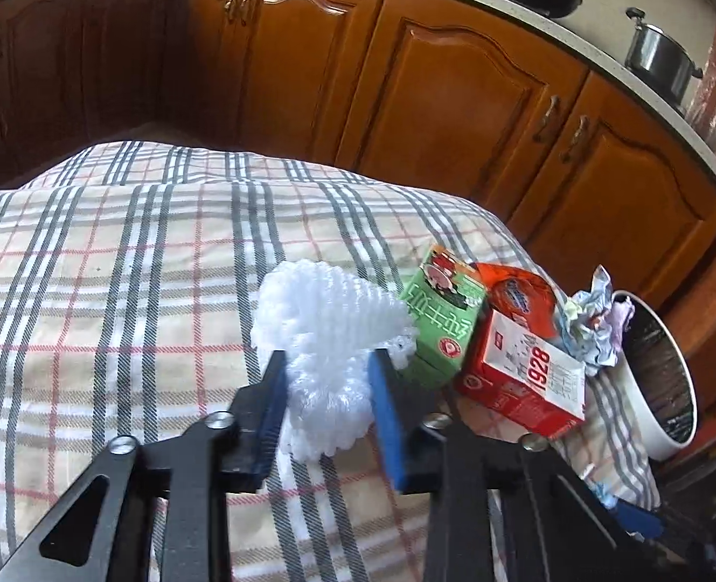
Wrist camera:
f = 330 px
Q: Locate a red wrapper with one point. Format: JSON
A: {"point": [523, 292]}
Q: At which pixel can you see a plaid cloth, and how far away, in cm? Format: JSON
A: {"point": [73, 298], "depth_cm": 13.8}
Q: Tell me the distance from the viewpoint to the point at <299, 132>. Answer in cm. Format: JSON
A: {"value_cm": 84.3}
Q: Locate a green carton and estimate the distance from the camera (cm). Format: JSON
A: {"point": [437, 327], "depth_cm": 17.2}
